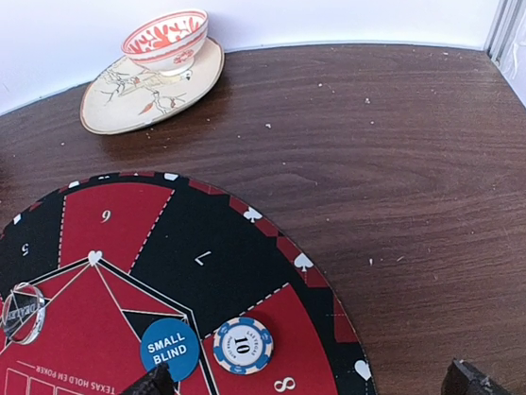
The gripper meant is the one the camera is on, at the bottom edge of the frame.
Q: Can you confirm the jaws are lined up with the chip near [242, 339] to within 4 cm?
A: Nope.
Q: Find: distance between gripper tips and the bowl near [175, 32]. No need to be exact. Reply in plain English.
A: Roughly 45 cm.
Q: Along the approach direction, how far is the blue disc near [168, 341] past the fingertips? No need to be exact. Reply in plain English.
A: Around 9 cm forward.
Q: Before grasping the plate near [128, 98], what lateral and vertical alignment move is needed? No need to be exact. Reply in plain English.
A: Slide 23 cm to the left and 9 cm up.
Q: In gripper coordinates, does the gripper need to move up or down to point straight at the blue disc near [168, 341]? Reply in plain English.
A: For pointing at the blue disc near [168, 341], the required vertical shift in the gripper's own frame is down.
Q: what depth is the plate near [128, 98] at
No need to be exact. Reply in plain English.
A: I'd say 34 cm.
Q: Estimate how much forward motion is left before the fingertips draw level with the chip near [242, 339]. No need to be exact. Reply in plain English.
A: 9 cm.
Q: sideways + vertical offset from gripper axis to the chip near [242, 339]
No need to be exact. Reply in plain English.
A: The sideways and vertical offset from the gripper's axis to the chip near [242, 339] is 5 cm to the left and 7 cm down.
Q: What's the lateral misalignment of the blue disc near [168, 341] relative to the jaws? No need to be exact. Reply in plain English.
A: My estimate is 10 cm to the left.
